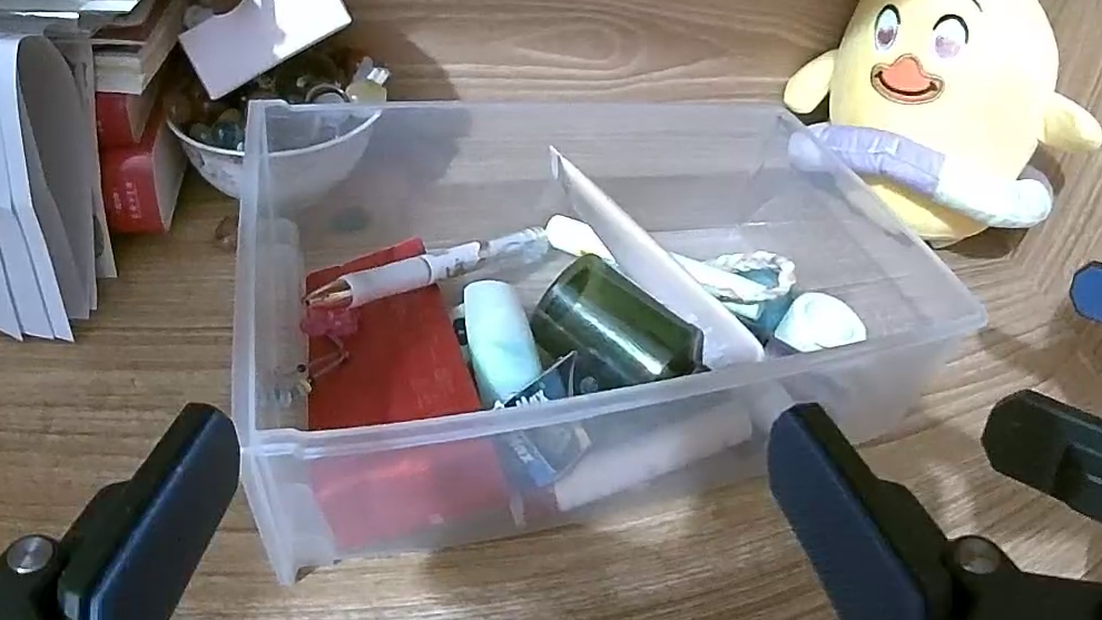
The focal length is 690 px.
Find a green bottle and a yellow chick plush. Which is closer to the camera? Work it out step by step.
Green bottle: pixel (630, 338), depth ≈ 23.0 cm
Yellow chick plush: pixel (940, 72), depth ≈ 31.5 cm
Depths: 23.0 < 31.5
Answer: green bottle
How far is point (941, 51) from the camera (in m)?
0.314
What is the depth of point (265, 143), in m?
0.252
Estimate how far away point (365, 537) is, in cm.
18.1
